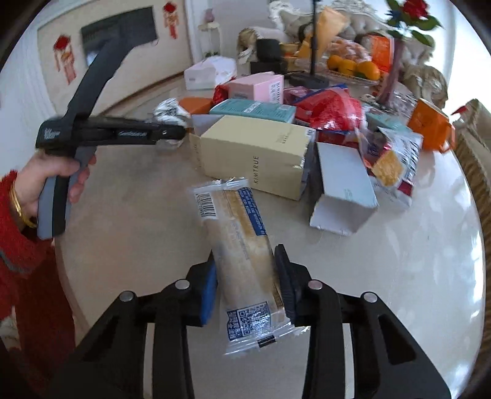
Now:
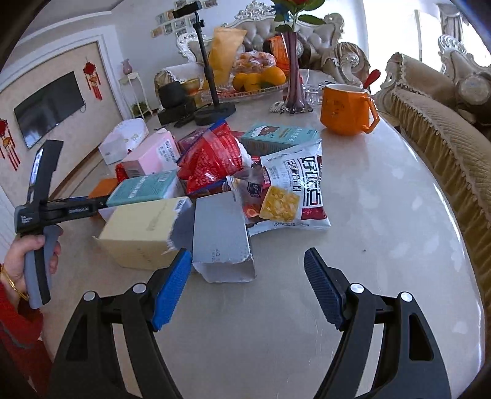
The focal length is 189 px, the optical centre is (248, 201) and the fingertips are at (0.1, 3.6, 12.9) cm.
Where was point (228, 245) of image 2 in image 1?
[359, 188]
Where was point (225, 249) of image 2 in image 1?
[356, 191]
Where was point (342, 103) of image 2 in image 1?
[431, 119]
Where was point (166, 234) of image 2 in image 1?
[300, 151]
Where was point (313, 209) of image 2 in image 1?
[407, 184]
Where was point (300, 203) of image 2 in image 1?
[402, 174]
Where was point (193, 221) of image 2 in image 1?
[316, 155]
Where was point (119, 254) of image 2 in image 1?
[221, 160]
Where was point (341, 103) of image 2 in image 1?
[430, 119]
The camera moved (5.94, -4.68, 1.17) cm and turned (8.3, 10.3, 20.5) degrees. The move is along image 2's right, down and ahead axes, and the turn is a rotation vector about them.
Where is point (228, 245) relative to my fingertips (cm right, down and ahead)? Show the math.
Same point in image 1: (359, 188)
Lens distortion: too large to triangulate
Depth ≈ 11.8 cm
Right of the camera = (x - centre x) × depth / focal length = (228 - 248) × 11.8 / 189 = -1.2 cm
Down from the camera = (y - centre y) × depth / focal length = (245 - 201) × 11.8 / 189 = 2.7 cm
Offset = (right, down, depth) - fingertips = (-1.2, 2.7, 11.8) - (0.1, 3.6, 12.9) = (-1.3, -0.9, -1.1) cm
Would closing now pinch that exact spot? maybe
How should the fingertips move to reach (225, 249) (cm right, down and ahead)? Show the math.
Same point in image 1: (356, 191)
Lens distortion: too large to triangulate
Depth ≈ 11.7 cm
Right of the camera = (x - centre x) × depth / focal length = (225 - 248) × 11.7 / 189 = -1.4 cm
Down from the camera = (y - centre y) × depth / focal length = (249 - 201) × 11.7 / 189 = 3.0 cm
Offset = (right, down, depth) - fingertips = (-1.4, 3.0, 11.7) - (0.1, 3.6, 12.9) = (-1.5, -0.6, -1.2) cm
Would closing now pinch that exact spot? yes
